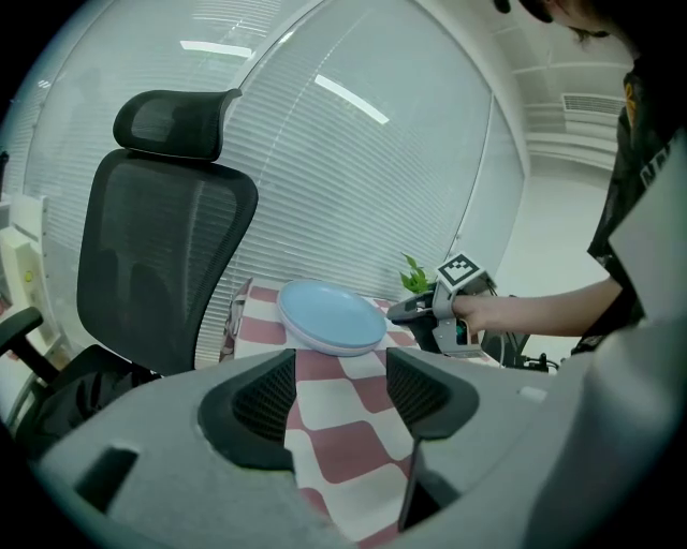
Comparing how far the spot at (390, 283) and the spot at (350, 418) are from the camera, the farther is the spot at (390, 283).
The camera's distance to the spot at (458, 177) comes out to 66.7 centimetres.
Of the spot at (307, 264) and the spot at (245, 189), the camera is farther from the spot at (307, 264).
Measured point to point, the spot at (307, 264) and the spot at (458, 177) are 86.8 centimetres apart.
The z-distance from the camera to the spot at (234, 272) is 45.9 centimetres.
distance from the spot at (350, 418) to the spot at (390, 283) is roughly 62.3 centimetres
